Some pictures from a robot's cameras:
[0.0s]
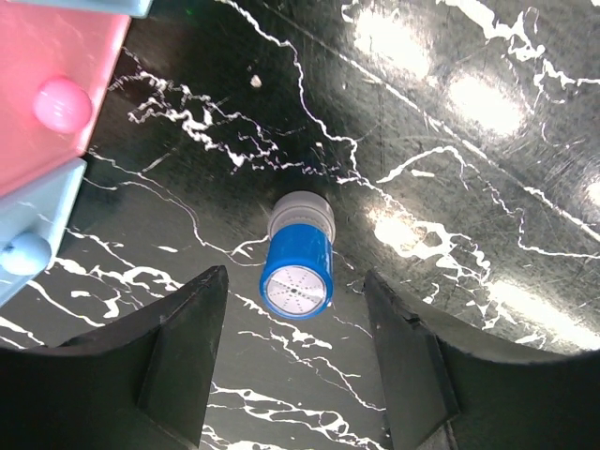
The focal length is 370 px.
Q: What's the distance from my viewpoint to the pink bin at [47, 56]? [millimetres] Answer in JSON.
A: {"value_mm": 116}
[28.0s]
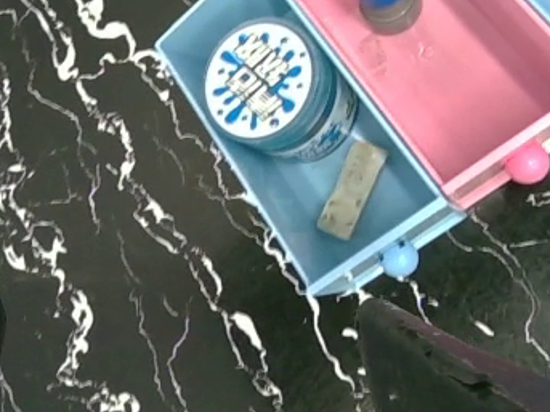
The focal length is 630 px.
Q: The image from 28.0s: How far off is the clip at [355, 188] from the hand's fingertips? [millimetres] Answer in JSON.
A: {"value_mm": 222}
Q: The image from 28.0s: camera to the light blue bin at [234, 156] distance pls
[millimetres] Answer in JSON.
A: {"value_mm": 328}
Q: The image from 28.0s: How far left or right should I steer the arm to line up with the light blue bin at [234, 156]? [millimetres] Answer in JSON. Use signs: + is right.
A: {"right_mm": 25}
